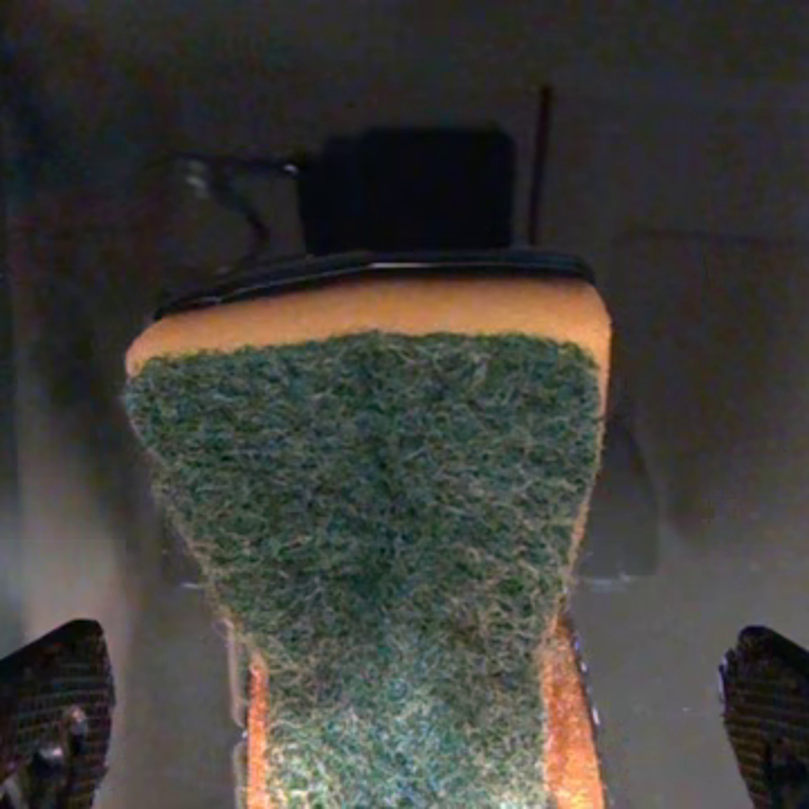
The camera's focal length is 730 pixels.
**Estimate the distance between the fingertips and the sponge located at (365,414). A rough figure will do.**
The sponge located at (365,414) is located 4 centimeters from the end effector's fingertips.

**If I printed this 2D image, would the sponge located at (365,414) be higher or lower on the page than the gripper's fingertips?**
In the 2D image, the sponge located at (365,414) appears higher than the gripper's fingertips.

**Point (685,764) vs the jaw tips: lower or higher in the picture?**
In the picture, point (685,764) appears lower than the jaw tips.

